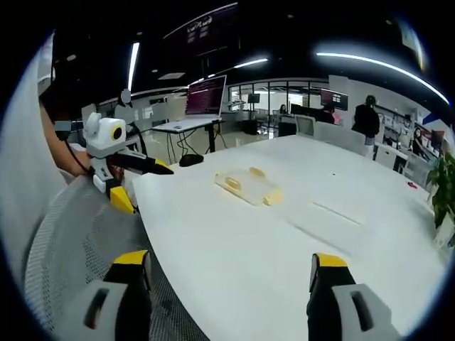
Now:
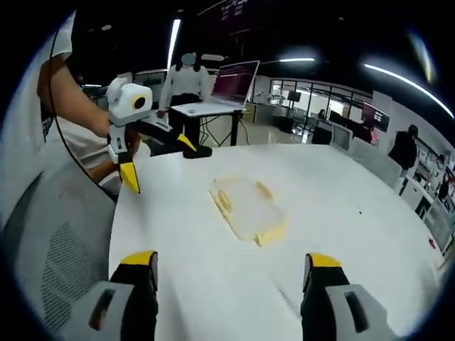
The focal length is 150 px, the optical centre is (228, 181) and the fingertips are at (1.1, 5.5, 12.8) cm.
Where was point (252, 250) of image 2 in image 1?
[265, 209]
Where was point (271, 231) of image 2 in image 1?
[273, 194]
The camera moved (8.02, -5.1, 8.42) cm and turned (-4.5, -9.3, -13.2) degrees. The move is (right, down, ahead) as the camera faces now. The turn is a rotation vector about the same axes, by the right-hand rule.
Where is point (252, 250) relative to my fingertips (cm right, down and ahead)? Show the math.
In image 1: (265, 209)
Lens distortion: too large to triangulate
Depth by eye ≈ 21.9 cm
Right of the camera ≈ 3.7 cm
Down from the camera ≈ 11.0 cm
Offset = (right, down, depth) − fingertips = (3.7, 11.0, 21.9) − (1.1, 5.5, 12.8) = (2.6, 5.5, 9.1) cm
Between the fingers? no
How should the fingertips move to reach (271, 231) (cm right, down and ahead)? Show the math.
In image 1: (273, 194)
Lens distortion: small
With the camera's turn undone = (273, 194) rotated by (4.5, 9.3, 13.2) degrees = (297, 196)
Parallax in y = 196 − 231 = -35 px
Pixels from centre = 196 − 181 = 15 px
Depth = (focal length × move down − pixels from centre × move ahead) / parallax = (150 × (-5.1) − 15 × 8.42) / (-35) = (-765 − 126.3) / (-35) = -891.3 / (-35) = 25.5 cm
Right of the camera ≈ 7.9 cm
Down from the camera ≈ 9.1 cm
Offset = (right, down, depth) − fingertips = (7.9, 9.1, 25.5) − (1.1, 5.5, 12.8) = (6.8, 3.6, 12.7) cm
Between the fingers? no
